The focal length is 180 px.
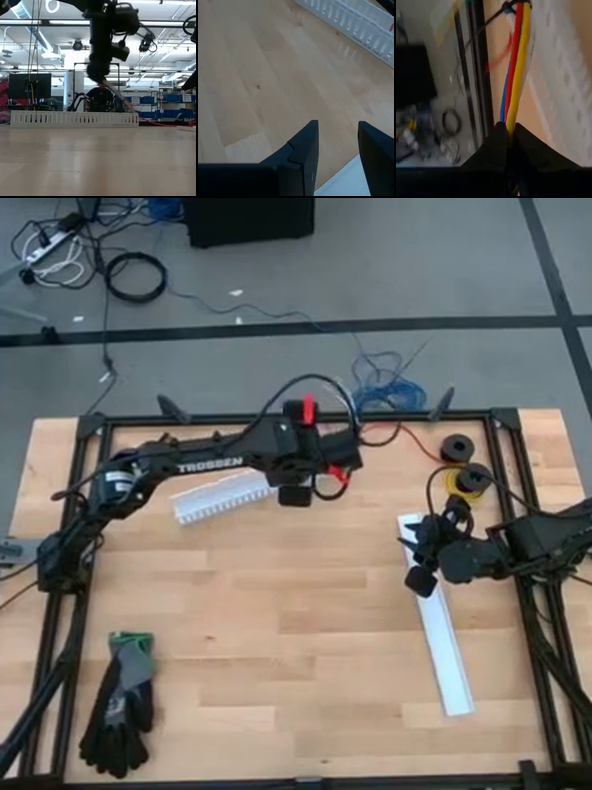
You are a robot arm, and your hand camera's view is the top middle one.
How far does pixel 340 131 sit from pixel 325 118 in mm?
25

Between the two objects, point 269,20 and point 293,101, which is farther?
point 269,20

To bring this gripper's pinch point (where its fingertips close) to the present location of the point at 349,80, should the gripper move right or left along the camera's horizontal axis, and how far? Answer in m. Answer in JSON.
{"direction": "right", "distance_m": 0.057}

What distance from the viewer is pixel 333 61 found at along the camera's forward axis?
0.941ft

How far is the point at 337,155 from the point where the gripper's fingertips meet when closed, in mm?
111

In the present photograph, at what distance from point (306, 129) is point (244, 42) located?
242 mm

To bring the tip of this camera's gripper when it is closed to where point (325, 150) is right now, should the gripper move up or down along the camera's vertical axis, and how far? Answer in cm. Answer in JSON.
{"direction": "down", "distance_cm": 4.3}

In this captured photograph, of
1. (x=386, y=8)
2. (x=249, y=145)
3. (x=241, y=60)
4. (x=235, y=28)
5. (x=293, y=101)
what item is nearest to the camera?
(x=249, y=145)

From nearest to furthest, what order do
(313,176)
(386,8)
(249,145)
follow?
(313,176) → (249,145) → (386,8)

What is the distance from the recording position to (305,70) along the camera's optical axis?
273 mm

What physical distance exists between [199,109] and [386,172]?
0.220 meters

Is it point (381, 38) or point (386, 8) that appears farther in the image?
point (386, 8)

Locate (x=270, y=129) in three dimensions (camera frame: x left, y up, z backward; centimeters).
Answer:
(2.9, -3.7, -21.8)

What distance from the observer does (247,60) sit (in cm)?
27.3

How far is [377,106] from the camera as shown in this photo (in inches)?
9.62

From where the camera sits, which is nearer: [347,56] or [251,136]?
[251,136]

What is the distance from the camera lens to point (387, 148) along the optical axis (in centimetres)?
6.4

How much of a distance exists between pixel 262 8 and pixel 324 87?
20.5 centimetres

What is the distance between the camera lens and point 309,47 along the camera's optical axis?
0.301 m

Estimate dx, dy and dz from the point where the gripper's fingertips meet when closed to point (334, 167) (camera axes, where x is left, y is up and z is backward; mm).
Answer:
(-18, -60, -89)

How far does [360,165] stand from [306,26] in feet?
0.841

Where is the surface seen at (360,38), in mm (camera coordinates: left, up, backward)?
(-115, 107, -306)

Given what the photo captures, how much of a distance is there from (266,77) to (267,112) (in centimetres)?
5.7

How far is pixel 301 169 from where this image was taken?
0.195ft

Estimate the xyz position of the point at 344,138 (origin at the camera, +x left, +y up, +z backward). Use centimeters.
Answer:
(-6.1, -5.1, -21.5)

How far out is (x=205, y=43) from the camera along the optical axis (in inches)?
11.13

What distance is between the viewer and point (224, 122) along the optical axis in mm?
219
